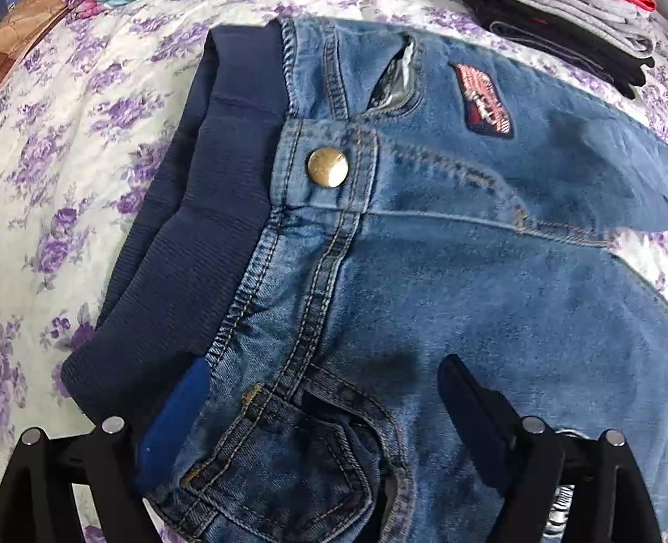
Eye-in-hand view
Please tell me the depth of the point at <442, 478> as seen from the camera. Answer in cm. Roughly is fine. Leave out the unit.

9

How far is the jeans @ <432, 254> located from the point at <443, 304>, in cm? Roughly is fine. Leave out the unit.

2

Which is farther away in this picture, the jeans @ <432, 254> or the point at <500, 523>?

jeans @ <432, 254>

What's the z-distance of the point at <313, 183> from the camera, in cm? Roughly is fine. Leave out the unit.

13

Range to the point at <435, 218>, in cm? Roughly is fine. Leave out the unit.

14

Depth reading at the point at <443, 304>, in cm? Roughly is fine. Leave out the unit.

12

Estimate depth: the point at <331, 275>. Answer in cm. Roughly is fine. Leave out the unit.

13

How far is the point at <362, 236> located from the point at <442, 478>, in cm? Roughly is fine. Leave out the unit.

10

